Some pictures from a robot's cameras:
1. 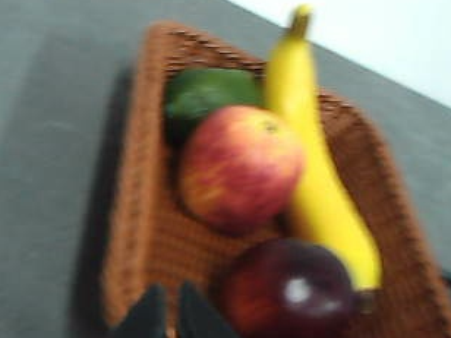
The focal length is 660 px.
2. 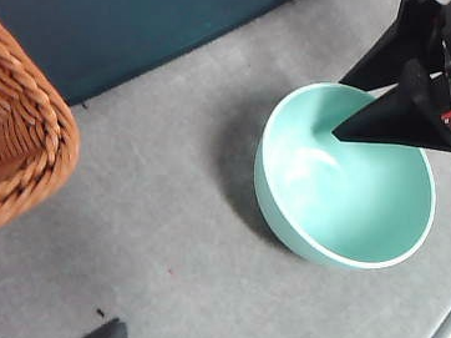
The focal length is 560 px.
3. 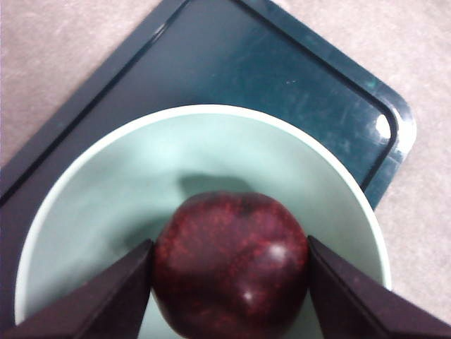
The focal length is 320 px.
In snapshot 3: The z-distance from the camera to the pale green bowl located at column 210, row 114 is 4.6 inches.
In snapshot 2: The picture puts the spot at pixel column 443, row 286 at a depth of 15.3 inches.
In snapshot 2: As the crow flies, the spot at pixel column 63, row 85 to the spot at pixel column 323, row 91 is 6.0 inches.
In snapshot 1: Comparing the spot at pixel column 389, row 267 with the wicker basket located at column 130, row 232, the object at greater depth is the spot at pixel column 389, row 267.
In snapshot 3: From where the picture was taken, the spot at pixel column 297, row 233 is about 4.3 inches away.
